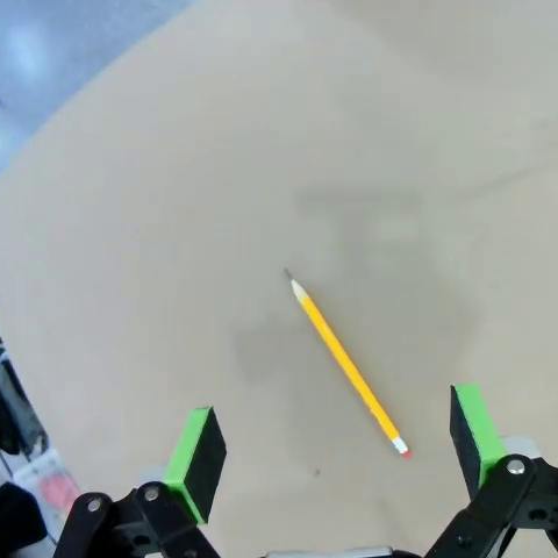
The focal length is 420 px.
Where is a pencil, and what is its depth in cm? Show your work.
Pixel: (348, 364)
Edges: (285, 270), (407, 456)
Apparent size = sqrt((407 - 285)^2 + (456 - 270)^2) = 222 px
Physical size ≈ 16.4 cm
Depth = focal length * physical size / apparent size = 420 * 16.4 / 222 = 31.0 cm
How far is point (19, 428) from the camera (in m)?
1.299
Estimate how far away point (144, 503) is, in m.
0.091
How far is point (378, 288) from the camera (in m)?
0.288
